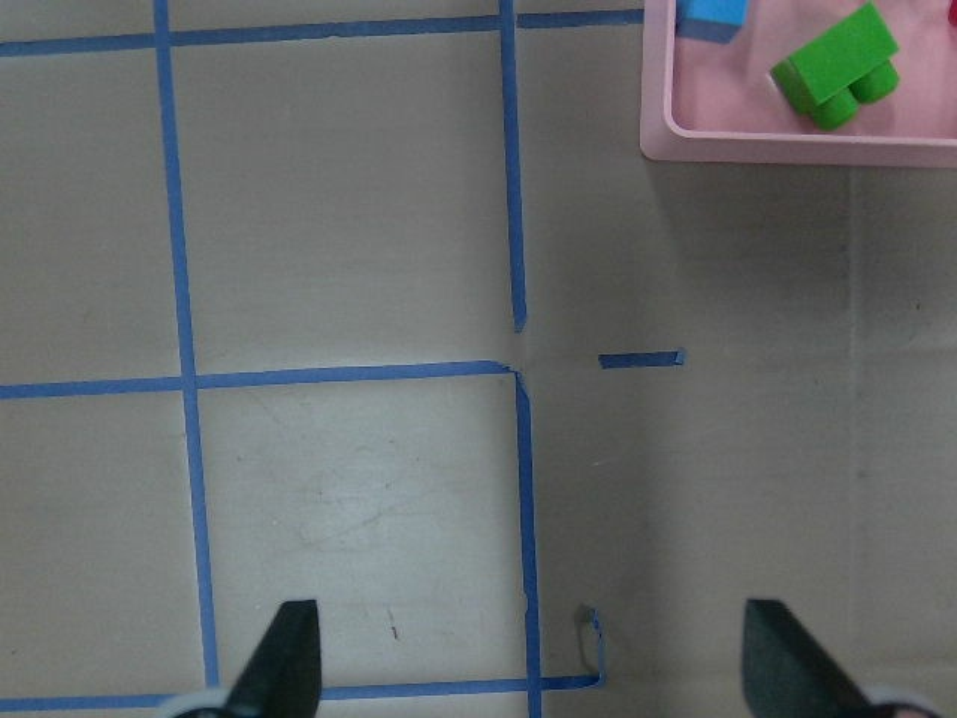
the green block @ 838,63 offset above or below gripper aim (wrist camera) = 8.6 inches up
the green block @ 838,63 side relative to gripper (left/right) = right
the green block @ 838,63 observed depth = 17.6 inches
